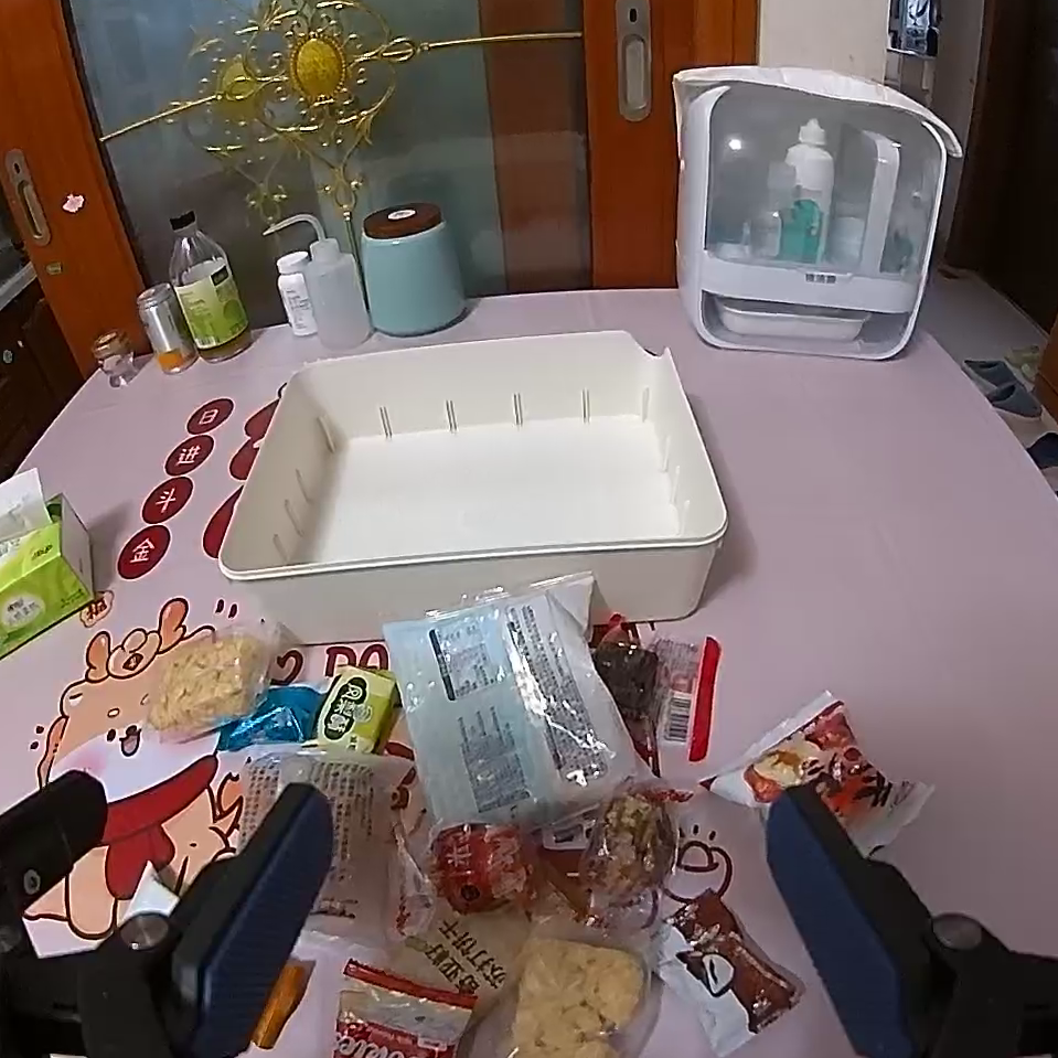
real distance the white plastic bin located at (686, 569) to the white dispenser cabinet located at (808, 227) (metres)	0.419
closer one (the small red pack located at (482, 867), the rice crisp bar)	small red pack
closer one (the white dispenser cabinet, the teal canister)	white dispenser cabinet
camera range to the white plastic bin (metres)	0.397
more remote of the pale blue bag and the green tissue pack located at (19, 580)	green tissue pack
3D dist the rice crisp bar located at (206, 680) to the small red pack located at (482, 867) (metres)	0.217
